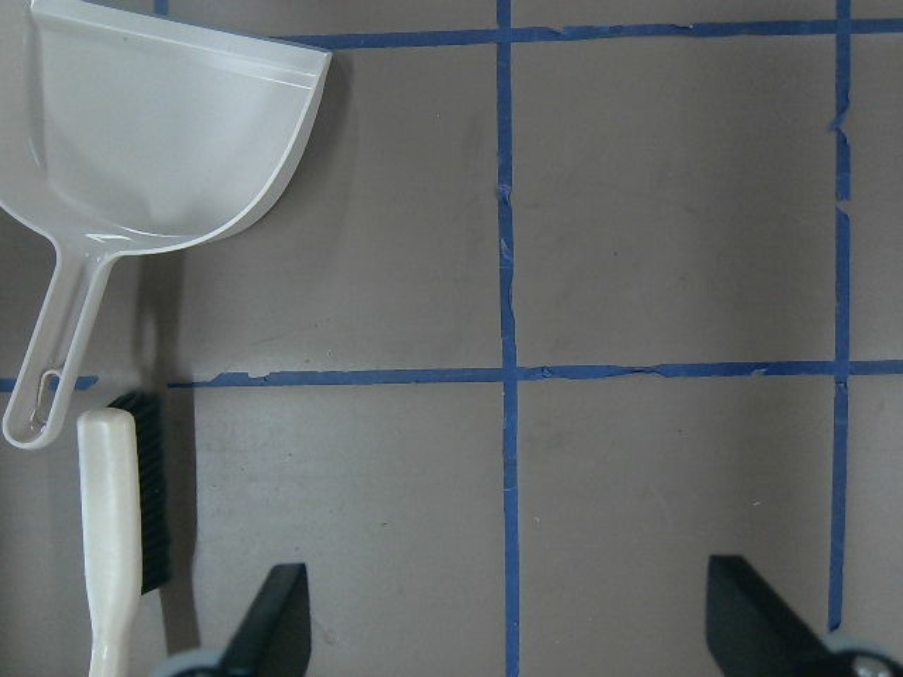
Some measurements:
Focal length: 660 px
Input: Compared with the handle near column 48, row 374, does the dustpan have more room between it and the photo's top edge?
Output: no
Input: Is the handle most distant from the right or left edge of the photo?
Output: right
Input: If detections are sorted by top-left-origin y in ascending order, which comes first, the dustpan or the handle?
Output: the dustpan
